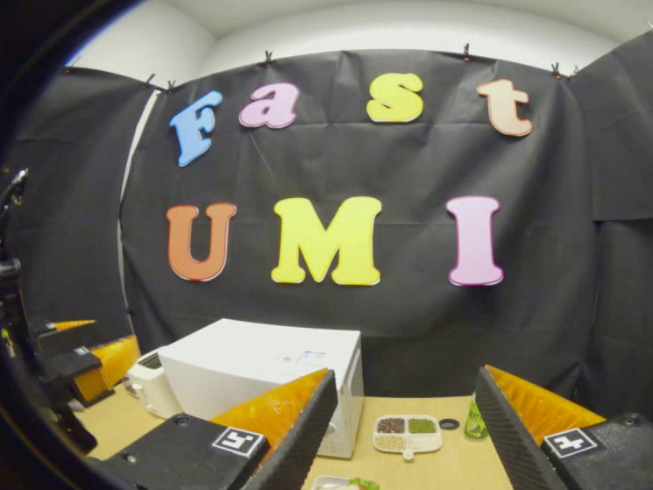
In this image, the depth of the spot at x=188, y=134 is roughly 102.1 cm.
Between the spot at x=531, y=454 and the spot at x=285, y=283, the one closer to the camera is the spot at x=531, y=454.
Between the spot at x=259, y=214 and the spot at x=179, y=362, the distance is 58.7 cm.
